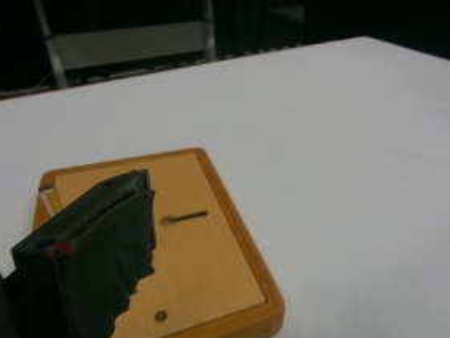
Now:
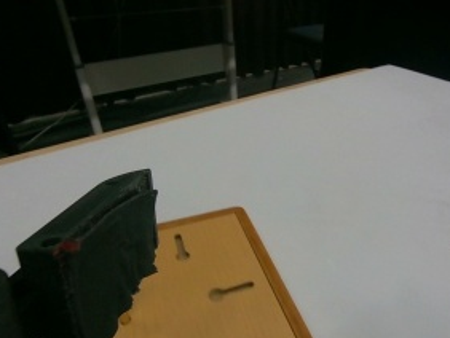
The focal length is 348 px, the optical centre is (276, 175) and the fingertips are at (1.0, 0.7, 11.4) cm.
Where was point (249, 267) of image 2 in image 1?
[204, 198]
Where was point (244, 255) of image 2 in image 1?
[200, 188]
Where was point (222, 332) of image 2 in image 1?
[171, 254]
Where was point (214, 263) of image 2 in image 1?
[168, 195]
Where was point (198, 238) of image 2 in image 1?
[154, 173]
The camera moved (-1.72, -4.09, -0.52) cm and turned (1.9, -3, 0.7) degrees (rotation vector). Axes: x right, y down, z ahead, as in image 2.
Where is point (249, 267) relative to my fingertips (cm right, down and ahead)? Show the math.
In image 1: (204, 198)
Lens distortion: small
With the camera's turn undone = (204, 198) rotated by (-1.9, 3, -0.7) degrees = (223, 210)
Shift in y = 210 − 267 = -57 px
Pixels from centre = 210 − 175 = 35 px
Depth = (focal length × move down − pixels from centre × move ahead) / shift = (348 × (-4.09) − 35 × (-0.52)) / (-57) = (-1423.32 − (-18.2)) / (-57) = -1405.12 / (-57) = 24.7 cm
Right of the camera = (x − centre x) × depth / focal length = (249 − 276) × 24.7 / 348 = -1.9 cm
Down from the camera = (y − centre y) × depth / focal length = (267 − 175) × 24.7 / 348 = 6.5 cm
Offset = (right, down, depth) − fingertips = (-1.9, 6.5, 24.7) − (1.0, 0.7, 11.4) = (-2.9, 5.8, 13.3) cm
Between the fingers? no
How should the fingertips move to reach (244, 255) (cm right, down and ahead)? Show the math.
In image 1: (200, 188)
Lens distortion: small
With the camera's turn undone = (200, 188) rotated by (-1.9, 3, -0.7) degrees = (219, 200)
Shift in y = 200 − 255 = -55 px
Pixels from centre = 200 − 175 = 25 px
Depth = (focal length × move down − pixels from centre × move ahead) / shift = (348 × (-4.09) − 25 × (-0.52)) / (-55) = (-1423.32 − (-13)) / (-55) = -1410.32 / (-55) = 25.6 cm
Right of the camera = (x − centre x) × depth / focal length = (244 − 276) × 25.6 / 348 = -2.4 cm
Down from the camera = (y − centre y) × depth / focal length = (255 − 175) × 25.6 / 348 = 5.9 cm
Offset = (right, down, depth) − fingertips = (-2.4, 5.9, 25.6) − (1.0, 0.7, 11.4) = (-3.4, 5.2, 14.2) cm
Between the fingers? no
